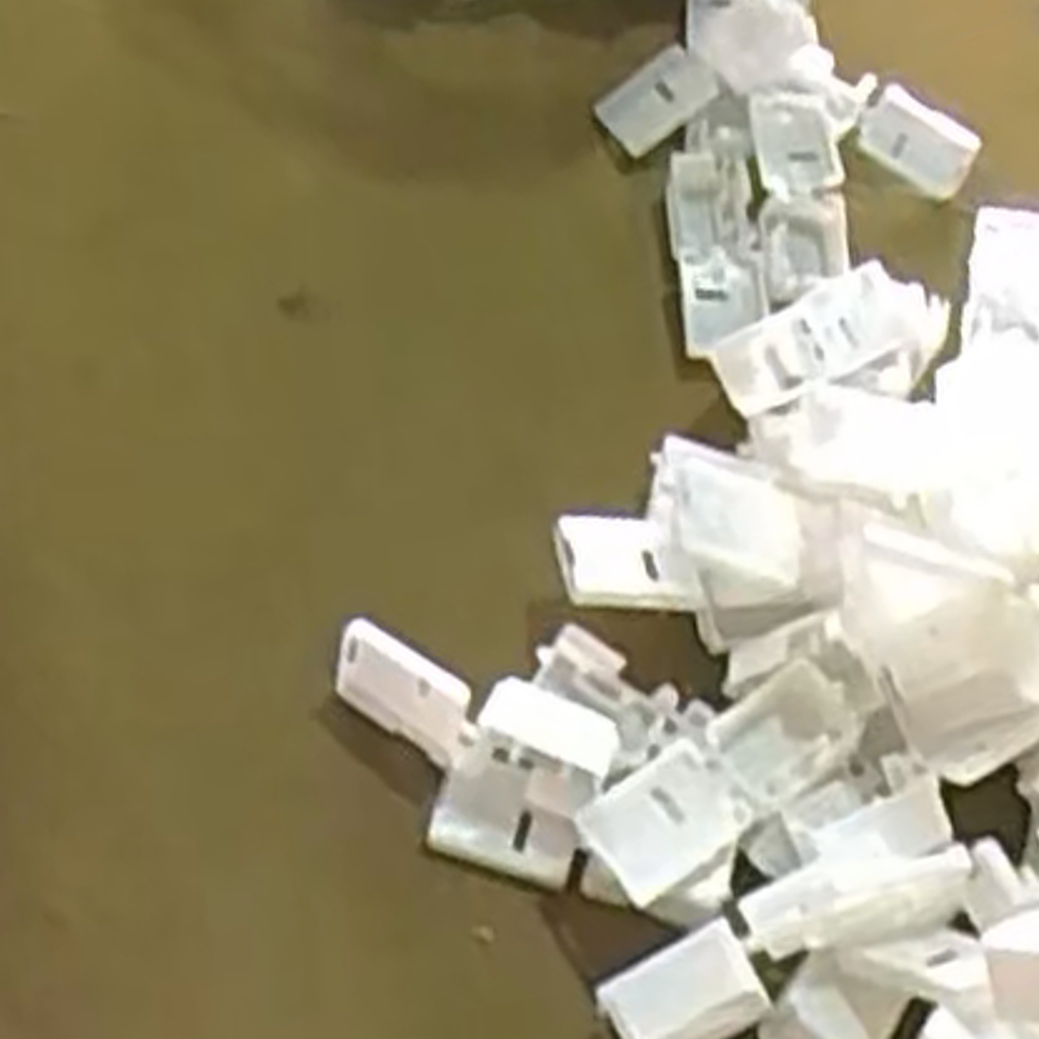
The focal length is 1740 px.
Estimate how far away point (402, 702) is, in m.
0.328
